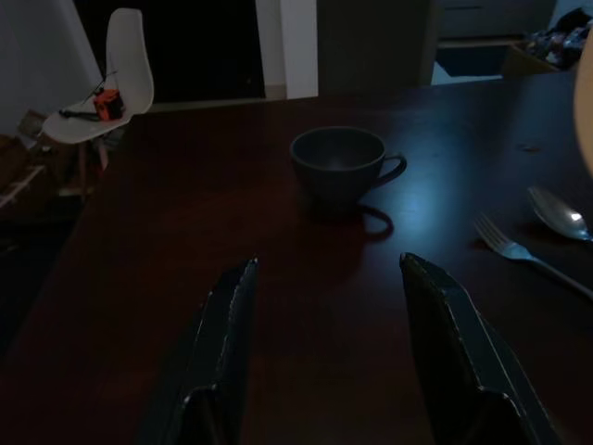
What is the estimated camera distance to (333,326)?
28.2 centimetres

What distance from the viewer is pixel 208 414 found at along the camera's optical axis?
0.065 metres

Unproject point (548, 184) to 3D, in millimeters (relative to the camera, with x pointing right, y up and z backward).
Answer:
(278, 44, -419)

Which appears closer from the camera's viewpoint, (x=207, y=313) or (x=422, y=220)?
(x=207, y=313)

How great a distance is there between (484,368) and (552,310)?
0.909 feet

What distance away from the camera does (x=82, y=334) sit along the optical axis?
28.8 cm

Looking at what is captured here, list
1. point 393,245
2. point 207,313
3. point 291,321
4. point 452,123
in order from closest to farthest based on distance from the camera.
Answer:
point 207,313
point 291,321
point 393,245
point 452,123

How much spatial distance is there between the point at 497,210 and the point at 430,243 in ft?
0.307

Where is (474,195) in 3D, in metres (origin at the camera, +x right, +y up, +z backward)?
(0.191, 0.031, -0.410)

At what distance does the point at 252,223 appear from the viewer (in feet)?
1.280

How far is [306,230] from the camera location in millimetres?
379

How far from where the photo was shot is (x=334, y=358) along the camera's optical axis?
0.858ft

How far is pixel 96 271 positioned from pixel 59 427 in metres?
0.144

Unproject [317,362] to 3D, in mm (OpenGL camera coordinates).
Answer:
(12, -95, -259)

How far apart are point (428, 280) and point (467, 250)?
28.3 cm

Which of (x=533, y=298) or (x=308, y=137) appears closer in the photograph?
(x=533, y=298)

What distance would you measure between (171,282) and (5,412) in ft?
0.445

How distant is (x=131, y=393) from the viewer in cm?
24.8

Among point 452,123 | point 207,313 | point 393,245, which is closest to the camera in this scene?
point 207,313

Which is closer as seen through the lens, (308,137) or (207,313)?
(207,313)

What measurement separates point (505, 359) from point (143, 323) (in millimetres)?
280

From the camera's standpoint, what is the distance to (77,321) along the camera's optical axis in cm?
29.9

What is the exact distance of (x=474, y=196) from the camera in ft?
1.340
